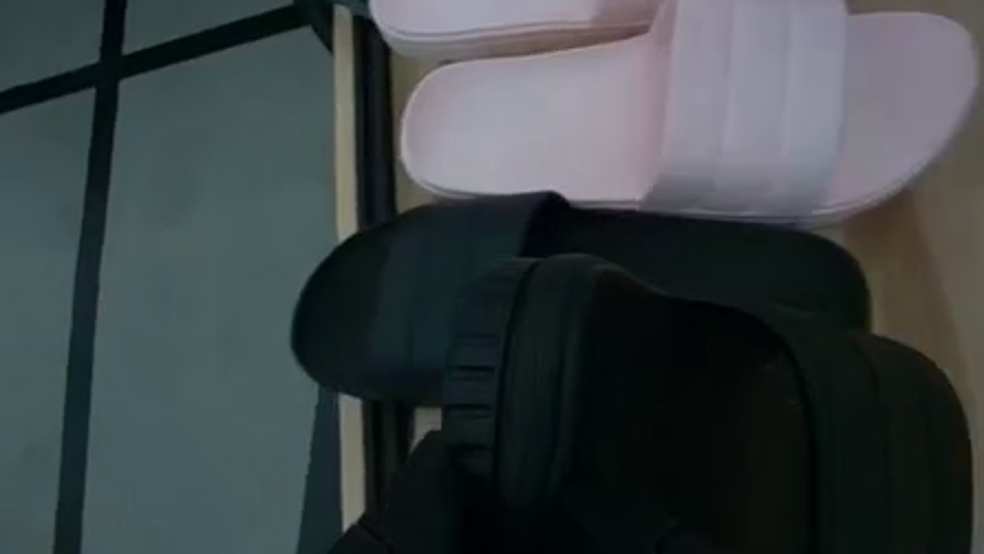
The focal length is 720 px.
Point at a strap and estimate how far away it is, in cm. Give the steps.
Location: (755, 43)
Endpoints: (666, 95), (844, 105)
Size in the image = √((844 − 666)² + (105 − 95)²) = 178 px
Real size ≈ 7.0 cm
Distance = focal length × real size / size in the image = 720 × 7.0 / 178 = 28.3 cm
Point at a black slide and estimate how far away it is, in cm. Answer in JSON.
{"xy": [382, 290], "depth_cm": 32.2}
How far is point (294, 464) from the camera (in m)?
1.263
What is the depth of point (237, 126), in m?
1.507
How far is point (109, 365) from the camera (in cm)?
145.1
